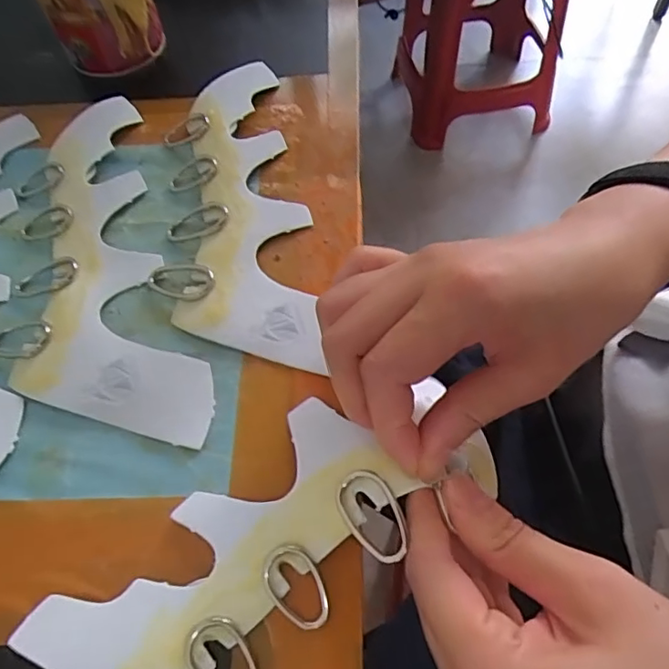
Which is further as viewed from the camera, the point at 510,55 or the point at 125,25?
the point at 510,55

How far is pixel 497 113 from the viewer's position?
4.306ft

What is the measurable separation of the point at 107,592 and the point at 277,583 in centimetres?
6.3

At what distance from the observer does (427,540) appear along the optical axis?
191 mm

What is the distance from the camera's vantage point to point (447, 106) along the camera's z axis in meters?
1.31

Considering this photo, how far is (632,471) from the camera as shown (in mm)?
335

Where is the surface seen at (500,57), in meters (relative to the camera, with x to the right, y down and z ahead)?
(0.482, -0.801, 1.621)

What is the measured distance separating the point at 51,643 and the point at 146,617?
0.105 ft

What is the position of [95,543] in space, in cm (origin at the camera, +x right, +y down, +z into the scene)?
(-9.2, 8.0, 21.5)

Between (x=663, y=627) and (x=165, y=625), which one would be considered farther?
(x=165, y=625)

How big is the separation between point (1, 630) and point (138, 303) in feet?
0.47

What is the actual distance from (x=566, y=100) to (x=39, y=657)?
5.772ft

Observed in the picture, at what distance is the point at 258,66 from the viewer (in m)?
0.34

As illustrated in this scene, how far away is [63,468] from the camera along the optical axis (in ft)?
0.76

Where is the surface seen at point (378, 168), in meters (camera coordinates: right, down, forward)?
(0.106, -0.398, 1.339)

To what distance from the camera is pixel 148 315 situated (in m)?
0.27

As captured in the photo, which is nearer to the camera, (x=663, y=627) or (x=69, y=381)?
(x=663, y=627)

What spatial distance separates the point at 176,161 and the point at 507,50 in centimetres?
159.9

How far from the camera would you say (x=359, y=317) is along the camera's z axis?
0.20 meters

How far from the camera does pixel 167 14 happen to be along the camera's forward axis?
15.34 inches

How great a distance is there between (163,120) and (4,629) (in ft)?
0.89

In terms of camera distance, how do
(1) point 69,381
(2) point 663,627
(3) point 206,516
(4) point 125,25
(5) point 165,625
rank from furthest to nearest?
1. (4) point 125,25
2. (1) point 69,381
3. (3) point 206,516
4. (5) point 165,625
5. (2) point 663,627

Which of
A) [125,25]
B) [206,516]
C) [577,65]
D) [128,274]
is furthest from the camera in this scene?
[577,65]
